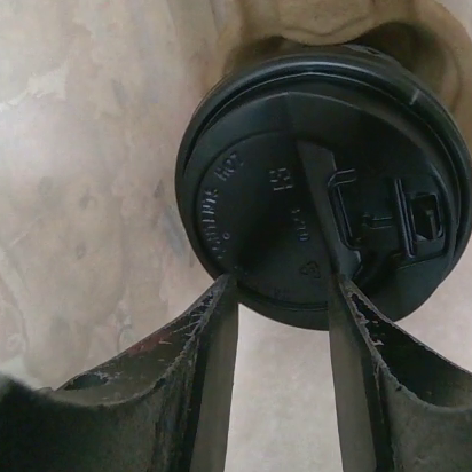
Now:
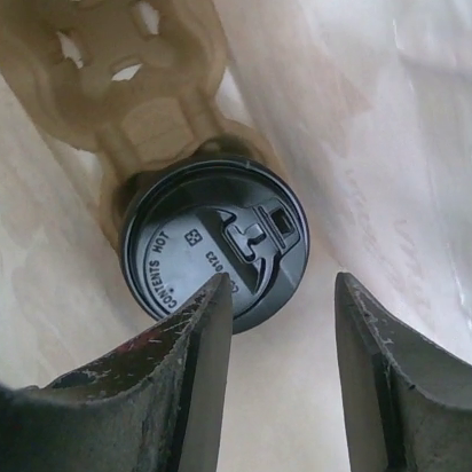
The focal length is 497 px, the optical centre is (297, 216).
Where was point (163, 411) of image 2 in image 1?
on the gripper
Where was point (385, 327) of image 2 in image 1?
on the gripper
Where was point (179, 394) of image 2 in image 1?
on the gripper
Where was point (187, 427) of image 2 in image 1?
on the gripper
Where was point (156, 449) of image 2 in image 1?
on the gripper
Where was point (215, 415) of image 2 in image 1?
on the gripper
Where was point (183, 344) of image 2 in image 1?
on the gripper
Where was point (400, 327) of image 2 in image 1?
on the gripper
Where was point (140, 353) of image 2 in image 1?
on the gripper
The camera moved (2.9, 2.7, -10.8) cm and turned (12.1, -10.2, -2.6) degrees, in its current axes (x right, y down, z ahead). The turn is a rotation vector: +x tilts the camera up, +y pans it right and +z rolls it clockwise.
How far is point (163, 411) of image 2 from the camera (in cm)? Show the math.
Same point in image 1: it moves with the camera, so can't triangulate
Estimated depth ≈ 6.7 cm
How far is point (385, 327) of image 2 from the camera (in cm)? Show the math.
Same point in image 1: it moves with the camera, so can't triangulate
Estimated depth ≈ 10.2 cm
